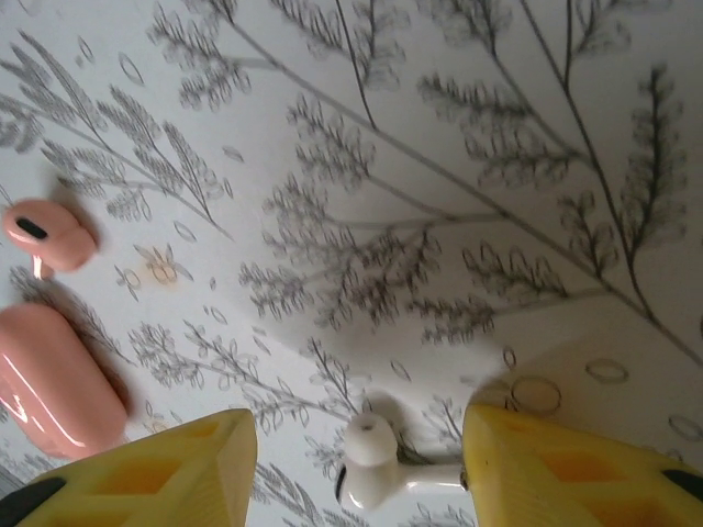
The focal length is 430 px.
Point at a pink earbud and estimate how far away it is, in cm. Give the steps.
Location: (37, 225)
Endpoints: (25, 200), (73, 270)
Size in pixels = sqrt((73 - 25)^2 + (270 - 200)^2) = 85 px
Physical size ≈ 2.2 cm
Distance from the camera = focal length * physical size / size in pixels = 430 * 2.2 / 85 = 11.1 cm
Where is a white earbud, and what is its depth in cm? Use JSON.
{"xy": [371, 474], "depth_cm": 9.7}
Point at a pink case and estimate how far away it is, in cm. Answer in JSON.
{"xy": [59, 397], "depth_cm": 13.6}
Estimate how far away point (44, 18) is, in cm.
9.5
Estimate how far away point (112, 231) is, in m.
0.117
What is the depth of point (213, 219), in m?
0.099
